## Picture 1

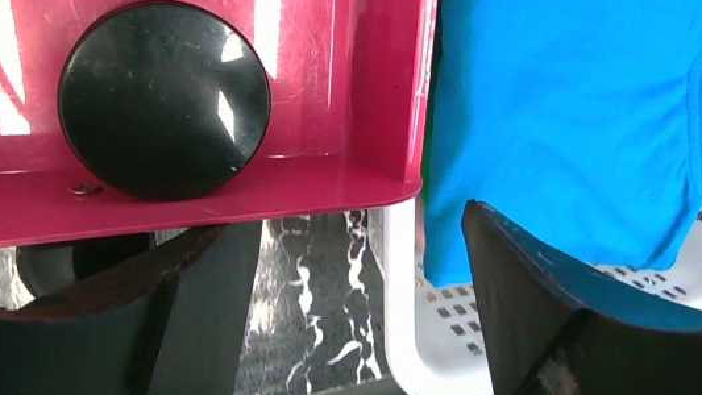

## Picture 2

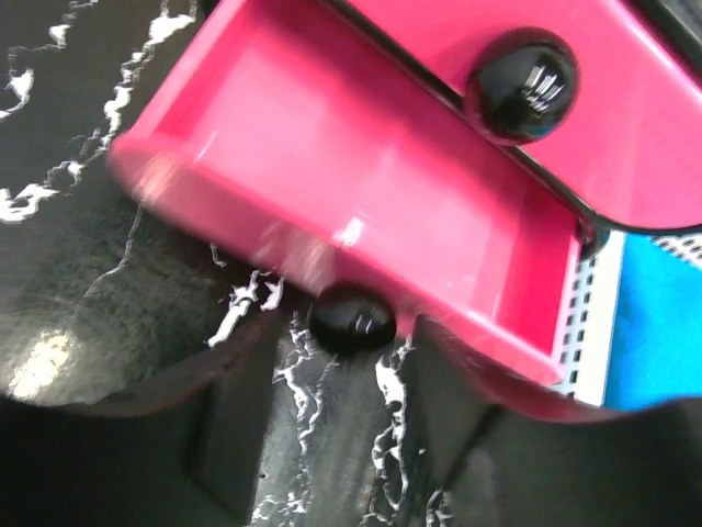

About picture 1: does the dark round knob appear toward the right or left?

Left.

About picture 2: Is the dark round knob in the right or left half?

Right.

